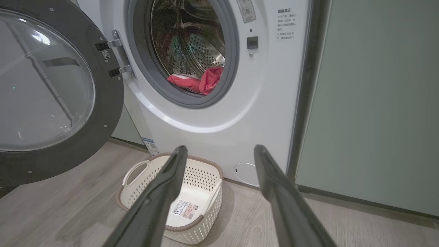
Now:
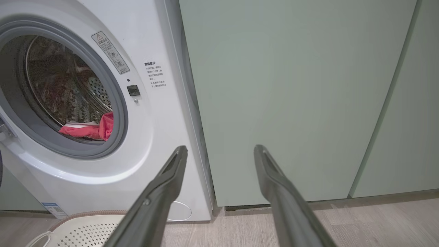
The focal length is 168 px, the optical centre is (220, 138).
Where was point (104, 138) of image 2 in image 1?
[203, 91]
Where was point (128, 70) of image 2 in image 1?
[254, 18]
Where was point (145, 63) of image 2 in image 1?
[279, 11]
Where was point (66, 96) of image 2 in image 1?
[170, 49]
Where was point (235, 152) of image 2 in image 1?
[343, 130]
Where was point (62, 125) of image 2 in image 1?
[169, 74]
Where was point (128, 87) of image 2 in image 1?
[248, 38]
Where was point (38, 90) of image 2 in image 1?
[155, 39]
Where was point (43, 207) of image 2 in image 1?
[142, 141]
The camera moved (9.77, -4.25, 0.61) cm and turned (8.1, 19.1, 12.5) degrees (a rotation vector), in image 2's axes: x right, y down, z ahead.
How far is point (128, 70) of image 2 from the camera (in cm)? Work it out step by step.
In image 1: (254, 18)
Lens distortion: small
Corrected for the turn = (254, 18) rotated by (-8.1, -19.1, -12.5) degrees = (175, 51)
Disparity in x = 175 − 128 = 47 px
Pixels from centre = 175 − 220 = -45 px
Depth = (focal length × move right − pixels from centre × move ahead) ÷ disparity = (168 × 9.77 − (-45) × 0.61) ÷ 47 = (1641.36 − (-27.45)) ÷ 47 = 1668.81 ÷ 47 = 35.5 cm
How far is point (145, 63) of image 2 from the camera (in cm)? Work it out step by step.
In image 1: (279, 11)
Lens distortion: small
Corrected for the turn = (279, 11) rotated by (-8.1, -19.1, -12.5) degrees = (196, 45)
Disparity in x = 196 − 145 = 51 px
Pixels from centre = 196 − 220 = -24 px
Depth = (focal length × move right − pixels from centre × move ahead) ÷ disparity = (168 × 9.77 − (-24) × 0.61) ÷ 51 = (1641.36 − (-14.64)) ÷ 51 = 1656 ÷ 51 = 32.5 cm
